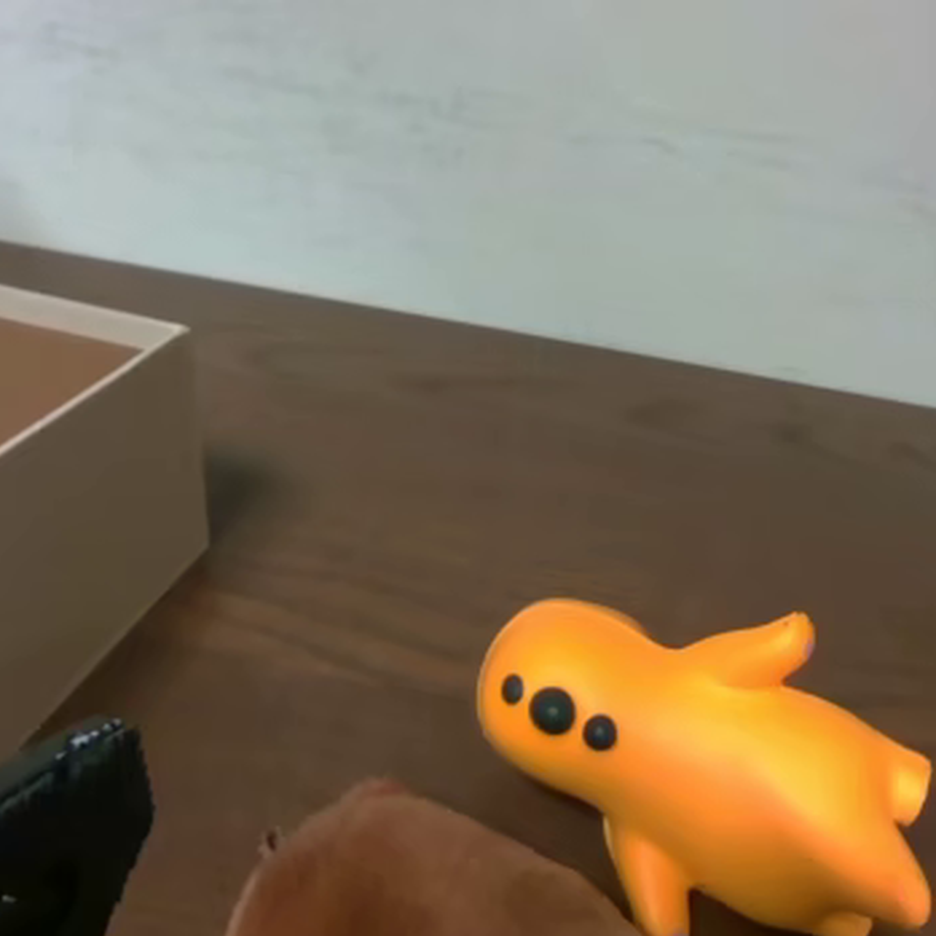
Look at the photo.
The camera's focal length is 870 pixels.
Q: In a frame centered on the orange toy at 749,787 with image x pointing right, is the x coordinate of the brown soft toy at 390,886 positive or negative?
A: negative
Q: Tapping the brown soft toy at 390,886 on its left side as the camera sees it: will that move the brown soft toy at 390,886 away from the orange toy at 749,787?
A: no
